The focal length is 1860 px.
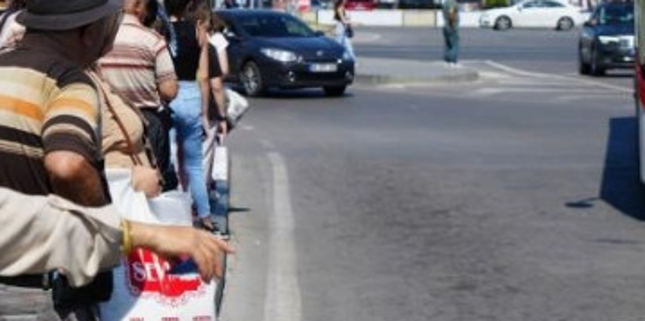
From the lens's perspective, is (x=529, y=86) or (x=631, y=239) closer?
(x=631, y=239)

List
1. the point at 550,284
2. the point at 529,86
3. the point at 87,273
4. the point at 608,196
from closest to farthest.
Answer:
1. the point at 87,273
2. the point at 550,284
3. the point at 608,196
4. the point at 529,86

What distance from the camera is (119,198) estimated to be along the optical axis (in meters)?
4.95

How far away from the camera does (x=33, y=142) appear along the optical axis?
4691 millimetres

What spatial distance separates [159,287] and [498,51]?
52.6m

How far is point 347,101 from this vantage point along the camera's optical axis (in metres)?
29.9

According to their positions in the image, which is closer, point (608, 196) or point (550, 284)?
point (550, 284)

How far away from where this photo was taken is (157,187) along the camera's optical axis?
530 cm

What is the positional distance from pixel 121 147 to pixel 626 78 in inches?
1376

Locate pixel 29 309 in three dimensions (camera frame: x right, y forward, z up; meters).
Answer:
(-0.73, 4.60, -0.37)

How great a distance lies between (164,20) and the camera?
40.7 feet

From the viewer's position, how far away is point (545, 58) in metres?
51.4

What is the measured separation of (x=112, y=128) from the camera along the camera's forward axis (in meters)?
5.44

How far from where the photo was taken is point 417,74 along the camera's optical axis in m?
37.0

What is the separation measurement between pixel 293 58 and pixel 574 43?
3713 cm

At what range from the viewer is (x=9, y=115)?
4700 millimetres

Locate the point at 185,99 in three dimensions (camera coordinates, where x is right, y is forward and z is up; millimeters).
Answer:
(-913, 12453, 408)

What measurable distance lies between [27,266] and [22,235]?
66 mm

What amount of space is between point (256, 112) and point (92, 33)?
884 inches

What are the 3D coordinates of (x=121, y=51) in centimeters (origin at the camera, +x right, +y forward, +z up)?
(-108, 993, 59)

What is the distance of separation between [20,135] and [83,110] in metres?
0.17

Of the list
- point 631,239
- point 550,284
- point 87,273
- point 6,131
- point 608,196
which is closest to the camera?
point 87,273
